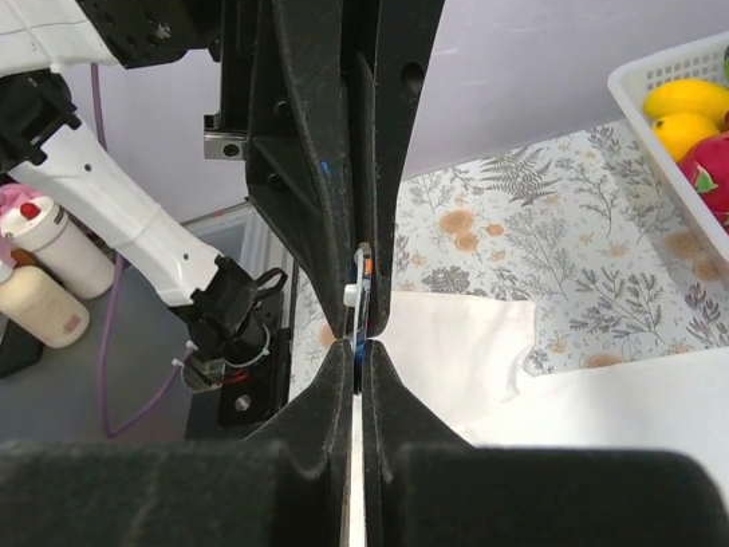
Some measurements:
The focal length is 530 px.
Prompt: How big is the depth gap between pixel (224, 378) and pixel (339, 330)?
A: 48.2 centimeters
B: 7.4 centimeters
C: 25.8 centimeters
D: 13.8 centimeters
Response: A

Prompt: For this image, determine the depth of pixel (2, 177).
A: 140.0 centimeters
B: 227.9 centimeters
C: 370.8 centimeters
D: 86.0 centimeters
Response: D

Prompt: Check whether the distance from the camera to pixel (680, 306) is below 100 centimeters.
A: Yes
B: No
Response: A

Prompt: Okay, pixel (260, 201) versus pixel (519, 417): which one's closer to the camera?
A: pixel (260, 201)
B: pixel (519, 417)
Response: A

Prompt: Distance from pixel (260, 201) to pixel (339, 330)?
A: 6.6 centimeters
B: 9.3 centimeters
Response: A

